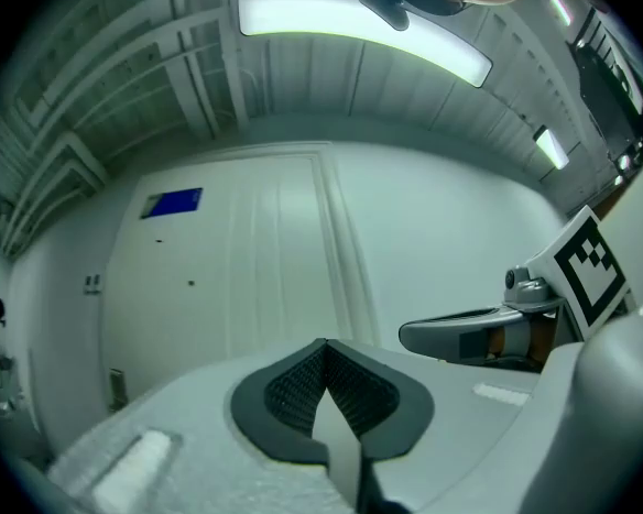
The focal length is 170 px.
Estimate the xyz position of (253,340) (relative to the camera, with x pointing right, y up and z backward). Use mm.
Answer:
(-179, -221, -391)

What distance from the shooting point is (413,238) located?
56.1cm

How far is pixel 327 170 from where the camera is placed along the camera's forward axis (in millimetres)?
644

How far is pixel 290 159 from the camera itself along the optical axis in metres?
0.65

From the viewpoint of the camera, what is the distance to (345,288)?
0.47 metres

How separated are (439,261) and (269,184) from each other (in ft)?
2.30

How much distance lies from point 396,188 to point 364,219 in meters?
0.25

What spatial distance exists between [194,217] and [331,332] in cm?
58.8

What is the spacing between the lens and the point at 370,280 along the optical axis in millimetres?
486

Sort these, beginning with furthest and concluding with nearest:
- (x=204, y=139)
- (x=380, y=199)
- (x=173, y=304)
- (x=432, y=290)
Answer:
(x=204, y=139)
(x=380, y=199)
(x=432, y=290)
(x=173, y=304)

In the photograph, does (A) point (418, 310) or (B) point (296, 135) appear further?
(B) point (296, 135)

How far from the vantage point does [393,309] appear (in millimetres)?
457

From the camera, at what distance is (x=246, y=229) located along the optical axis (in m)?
0.50

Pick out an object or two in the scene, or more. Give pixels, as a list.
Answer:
- lock plate (117, 389)
- blue sign (171, 203)

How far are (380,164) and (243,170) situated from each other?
0.61 meters

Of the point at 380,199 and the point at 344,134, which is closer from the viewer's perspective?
the point at 380,199

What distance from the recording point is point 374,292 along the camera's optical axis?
47.3cm

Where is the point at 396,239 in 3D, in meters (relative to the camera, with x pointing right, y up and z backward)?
(0.266, 0.063, -0.551)
